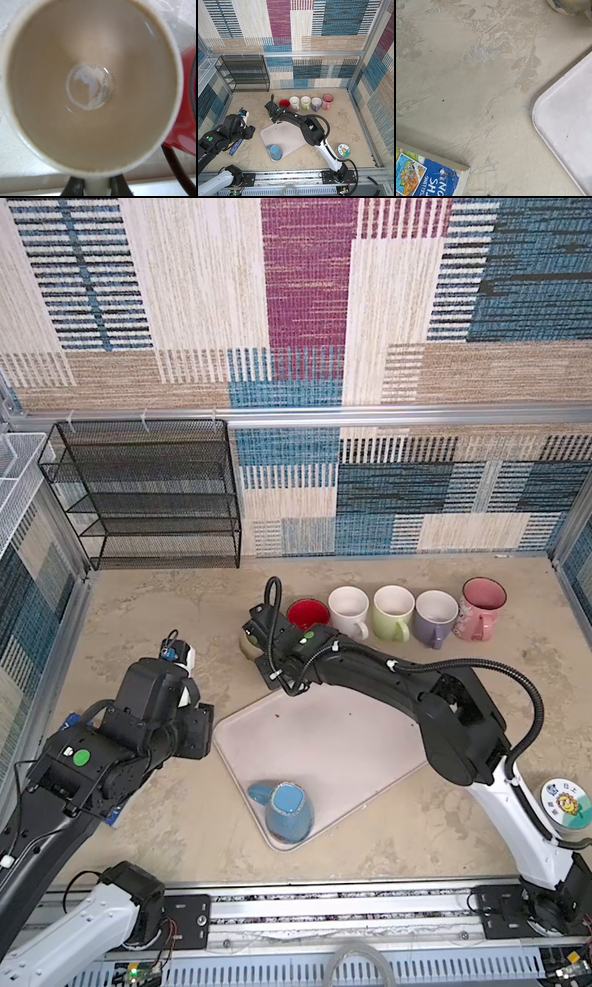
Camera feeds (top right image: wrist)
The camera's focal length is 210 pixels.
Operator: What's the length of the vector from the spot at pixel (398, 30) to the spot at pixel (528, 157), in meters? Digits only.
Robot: 0.286
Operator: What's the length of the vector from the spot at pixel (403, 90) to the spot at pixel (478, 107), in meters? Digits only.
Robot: 0.117
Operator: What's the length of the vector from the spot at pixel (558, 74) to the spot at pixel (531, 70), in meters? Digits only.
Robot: 0.044
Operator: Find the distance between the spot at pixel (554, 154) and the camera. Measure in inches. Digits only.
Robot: 11.6
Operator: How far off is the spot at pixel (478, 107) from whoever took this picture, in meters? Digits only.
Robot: 0.339
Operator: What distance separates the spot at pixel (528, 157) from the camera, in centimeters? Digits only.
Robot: 30.9
